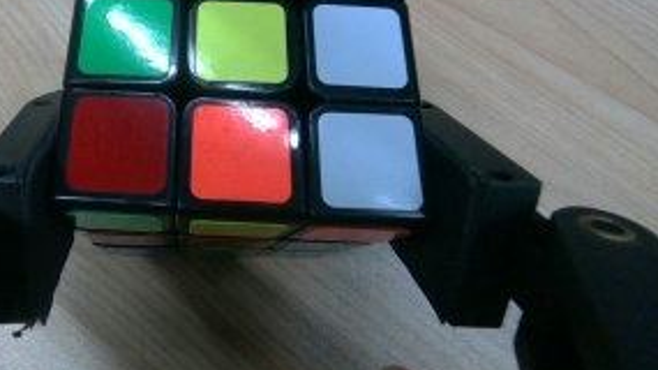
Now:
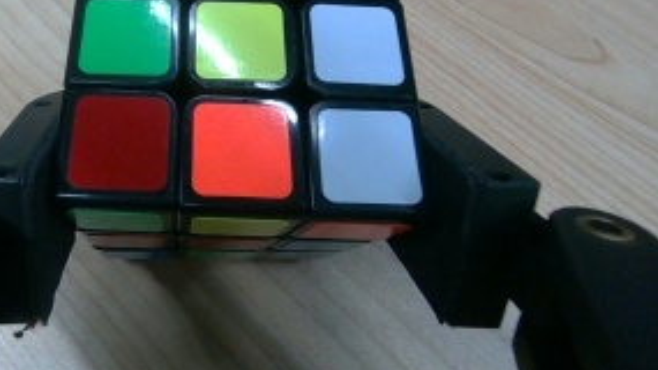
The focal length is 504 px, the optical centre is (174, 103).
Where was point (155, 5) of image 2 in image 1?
moved
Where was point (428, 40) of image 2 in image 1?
hidden
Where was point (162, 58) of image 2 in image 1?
moved
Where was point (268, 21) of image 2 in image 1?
moved
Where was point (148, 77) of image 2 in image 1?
moved
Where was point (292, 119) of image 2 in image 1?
moved
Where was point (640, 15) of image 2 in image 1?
[499, 121]
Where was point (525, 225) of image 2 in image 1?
on the gripper
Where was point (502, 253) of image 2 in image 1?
on the gripper
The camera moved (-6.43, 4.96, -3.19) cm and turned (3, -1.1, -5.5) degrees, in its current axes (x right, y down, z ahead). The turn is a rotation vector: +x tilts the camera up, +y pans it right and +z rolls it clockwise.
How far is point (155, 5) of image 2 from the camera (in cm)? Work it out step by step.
In image 1: it moved, so can't triangulate
Depth by eye ≈ 7.6 cm
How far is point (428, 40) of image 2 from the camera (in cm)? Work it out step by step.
In image 1: hidden, so can't triangulate
Depth by eye ≈ 15.8 cm
